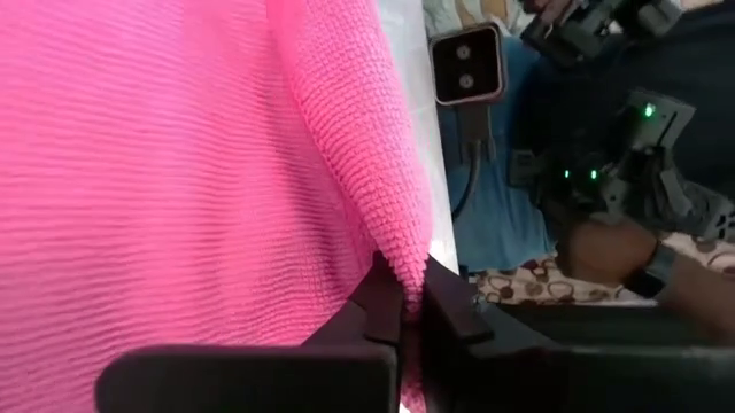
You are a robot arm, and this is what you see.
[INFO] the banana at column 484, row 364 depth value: not in view
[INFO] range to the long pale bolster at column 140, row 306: no long pale bolster in view
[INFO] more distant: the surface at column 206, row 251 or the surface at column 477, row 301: the surface at column 206, row 251
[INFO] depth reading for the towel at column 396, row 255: 0.09 m
